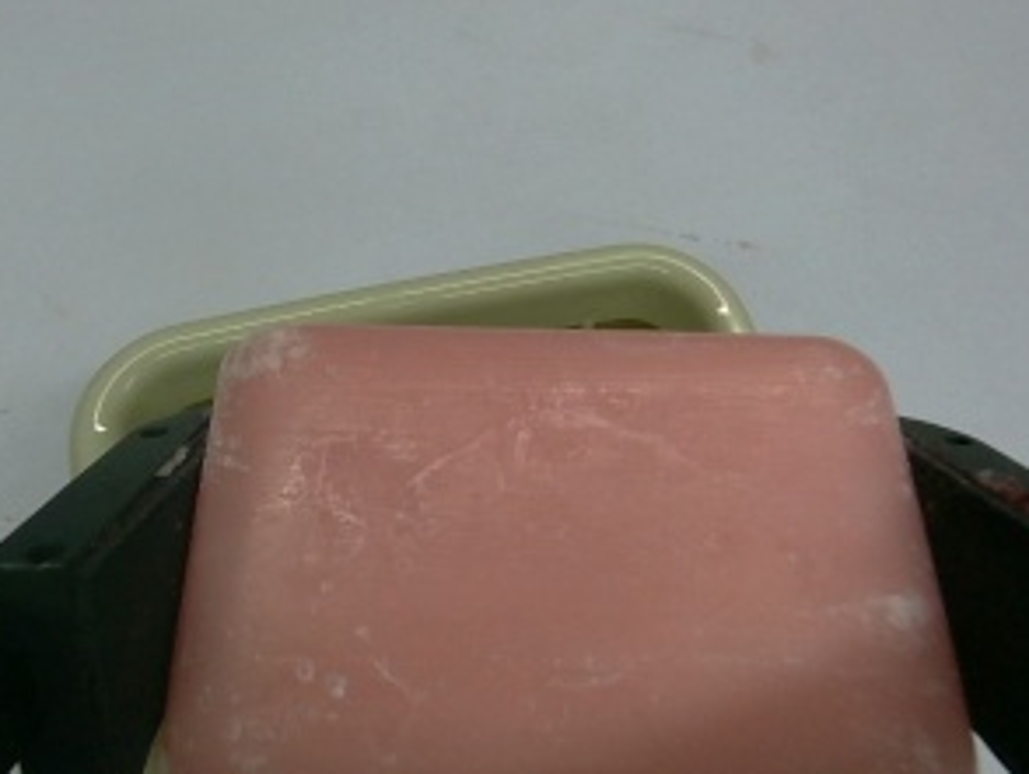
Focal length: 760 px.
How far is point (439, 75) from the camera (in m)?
0.206
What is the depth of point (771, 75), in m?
0.214
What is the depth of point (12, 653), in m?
0.063
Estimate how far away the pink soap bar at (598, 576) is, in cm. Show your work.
Actual size ≈ 7.1 cm
Endpoints: (187, 576), (929, 576)
Apparent size = 929 - 187 = 742 px
Depth = focal length × actual size / apparent size = 760 × 7.1 / 742 = 7.3 cm
